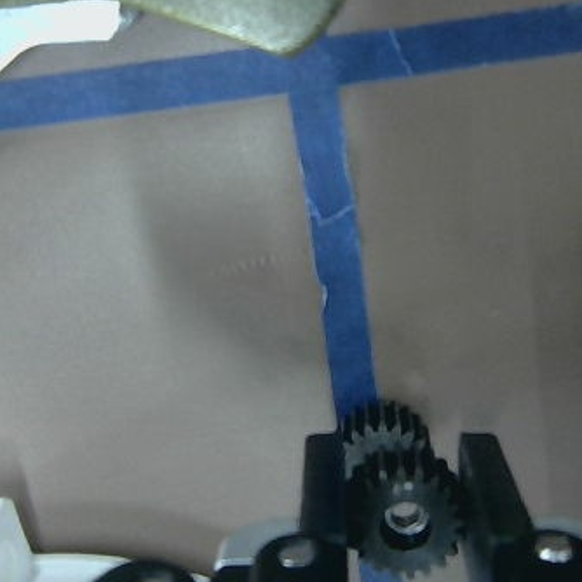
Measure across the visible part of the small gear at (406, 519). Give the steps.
True size: about 2.2 cm
Edge pixels: (406, 452), (406, 574)
Size in the image = 574 - 452 = 122 px
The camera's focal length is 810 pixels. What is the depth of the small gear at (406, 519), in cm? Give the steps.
Distance = focal length * true size / size in the image = 810 * 2.2 / 122 = 14.6 cm
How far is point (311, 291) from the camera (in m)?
0.176
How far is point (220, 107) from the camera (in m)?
0.166
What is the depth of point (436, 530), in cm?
15.0
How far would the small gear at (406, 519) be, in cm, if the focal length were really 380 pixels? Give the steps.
Distance = focal length * true size / size in the image = 380 * 2.2 / 122 = 6.9 cm
